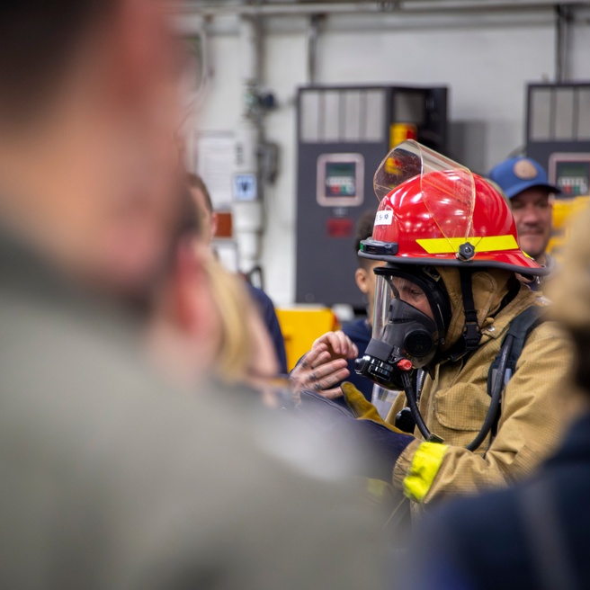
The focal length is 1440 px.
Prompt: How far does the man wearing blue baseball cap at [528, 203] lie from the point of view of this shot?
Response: The man wearing blue baseball cap at [528, 203] sits 388.4 centimetres from the camera.

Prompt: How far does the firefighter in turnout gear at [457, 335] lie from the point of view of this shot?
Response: The firefighter in turnout gear at [457, 335] sits 252.7 centimetres from the camera.

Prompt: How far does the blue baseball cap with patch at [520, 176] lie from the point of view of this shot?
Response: The blue baseball cap with patch at [520, 176] sits 390.8 centimetres from the camera.

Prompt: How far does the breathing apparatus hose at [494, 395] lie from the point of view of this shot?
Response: The breathing apparatus hose at [494, 395] sits 239.7 centimetres from the camera.

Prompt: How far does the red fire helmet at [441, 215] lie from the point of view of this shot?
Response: The red fire helmet at [441, 215] sits 258.2 centimetres from the camera.

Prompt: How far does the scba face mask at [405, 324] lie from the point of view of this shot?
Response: The scba face mask at [405, 324] sits 254.2 centimetres from the camera.

